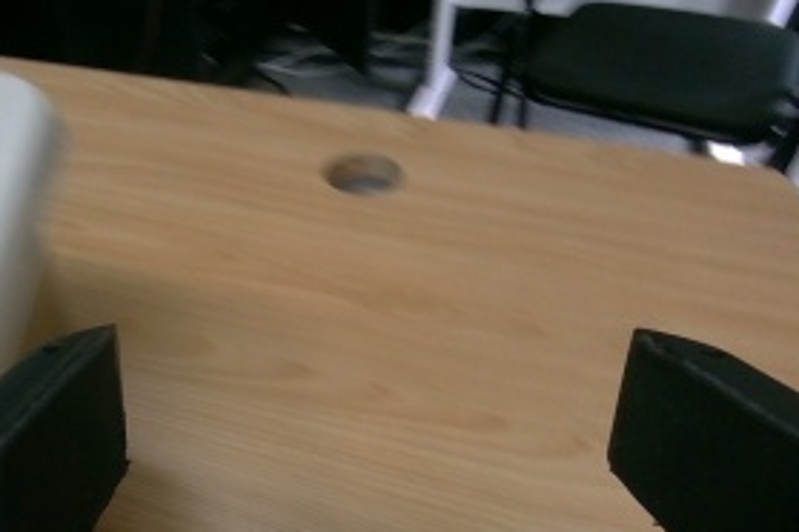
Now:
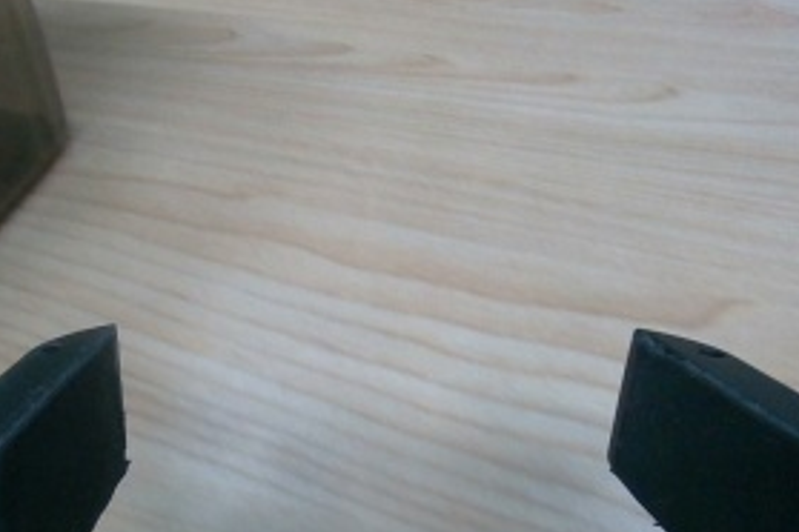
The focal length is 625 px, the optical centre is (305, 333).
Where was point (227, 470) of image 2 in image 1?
out of view
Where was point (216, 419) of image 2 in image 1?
out of view
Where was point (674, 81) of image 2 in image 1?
[584, 430]
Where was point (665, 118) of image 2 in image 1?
[573, 479]
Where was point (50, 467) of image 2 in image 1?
on the gripper
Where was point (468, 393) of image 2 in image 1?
out of view
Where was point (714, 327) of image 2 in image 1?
out of view
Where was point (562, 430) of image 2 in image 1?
out of view
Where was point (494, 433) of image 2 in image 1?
out of view
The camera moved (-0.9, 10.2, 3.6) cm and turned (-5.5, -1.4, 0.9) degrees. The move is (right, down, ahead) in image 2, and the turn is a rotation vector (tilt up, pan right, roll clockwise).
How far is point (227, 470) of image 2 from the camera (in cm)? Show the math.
In image 1: out of view, so can't triangulate
Depth by eye ≈ 13.4 cm
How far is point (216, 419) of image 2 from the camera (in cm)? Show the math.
In image 1: out of view, so can't triangulate
Depth by eye ≈ 14.2 cm
